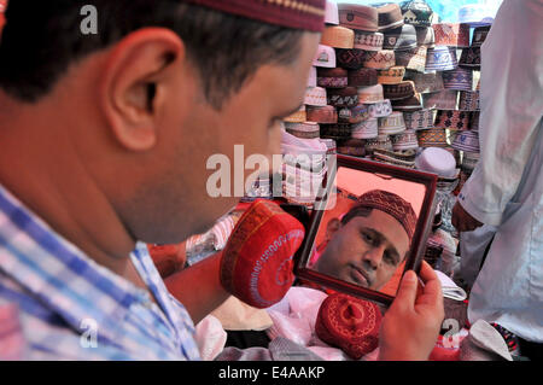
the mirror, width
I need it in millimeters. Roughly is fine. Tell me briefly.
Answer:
Roughly 174 mm.
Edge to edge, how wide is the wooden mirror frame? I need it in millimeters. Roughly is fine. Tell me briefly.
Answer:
That'd be about 184 mm.
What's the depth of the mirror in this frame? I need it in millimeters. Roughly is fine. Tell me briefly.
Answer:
Close to 861 mm.
